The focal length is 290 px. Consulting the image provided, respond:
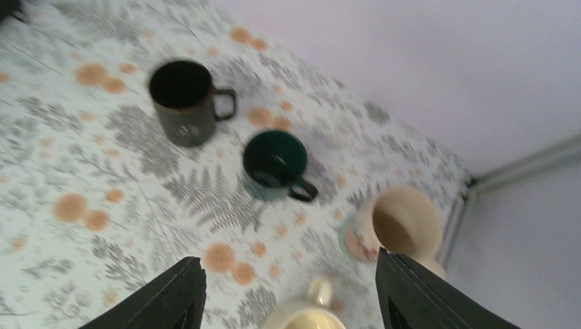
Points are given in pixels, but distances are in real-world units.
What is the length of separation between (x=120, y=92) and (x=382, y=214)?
0.454m

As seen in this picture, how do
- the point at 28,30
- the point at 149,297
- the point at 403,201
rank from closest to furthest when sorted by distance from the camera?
the point at 149,297, the point at 403,201, the point at 28,30

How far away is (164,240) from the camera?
40.8cm

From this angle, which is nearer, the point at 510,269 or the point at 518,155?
the point at 510,269

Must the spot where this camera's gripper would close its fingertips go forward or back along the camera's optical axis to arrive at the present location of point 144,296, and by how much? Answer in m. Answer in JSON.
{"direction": "back", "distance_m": 0.029}

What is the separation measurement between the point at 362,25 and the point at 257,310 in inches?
17.54

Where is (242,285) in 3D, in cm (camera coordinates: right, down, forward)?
(-6.8, 16.4, 40.8)

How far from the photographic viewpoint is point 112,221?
1.323 feet

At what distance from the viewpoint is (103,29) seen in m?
0.510

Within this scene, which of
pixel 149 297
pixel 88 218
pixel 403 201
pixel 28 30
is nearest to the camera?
pixel 149 297

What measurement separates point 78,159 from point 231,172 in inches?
8.68

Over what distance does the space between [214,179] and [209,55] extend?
0.780 ft

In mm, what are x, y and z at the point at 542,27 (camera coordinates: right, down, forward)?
(289, -160, 336)

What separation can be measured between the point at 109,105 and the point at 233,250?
0.300 m

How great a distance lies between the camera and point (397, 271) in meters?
0.083

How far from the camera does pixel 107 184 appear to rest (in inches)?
16.51

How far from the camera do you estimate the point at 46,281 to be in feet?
1.194

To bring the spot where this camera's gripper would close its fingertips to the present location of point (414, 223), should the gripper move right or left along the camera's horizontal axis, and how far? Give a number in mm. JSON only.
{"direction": "right", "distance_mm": 158}

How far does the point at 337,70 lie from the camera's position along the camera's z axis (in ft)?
1.818

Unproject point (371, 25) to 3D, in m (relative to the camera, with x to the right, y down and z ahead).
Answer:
(0.122, -0.216, 0.445)

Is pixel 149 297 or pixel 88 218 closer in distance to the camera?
pixel 149 297

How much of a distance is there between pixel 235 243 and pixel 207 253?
4.0 cm

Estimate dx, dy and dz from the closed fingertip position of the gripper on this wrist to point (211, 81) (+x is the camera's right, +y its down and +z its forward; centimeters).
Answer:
(-10.7, -14.6, 28.9)

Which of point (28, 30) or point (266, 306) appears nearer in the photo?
point (266, 306)

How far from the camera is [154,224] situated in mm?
413

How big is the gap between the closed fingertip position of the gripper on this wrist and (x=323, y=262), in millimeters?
365

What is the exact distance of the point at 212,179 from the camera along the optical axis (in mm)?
453
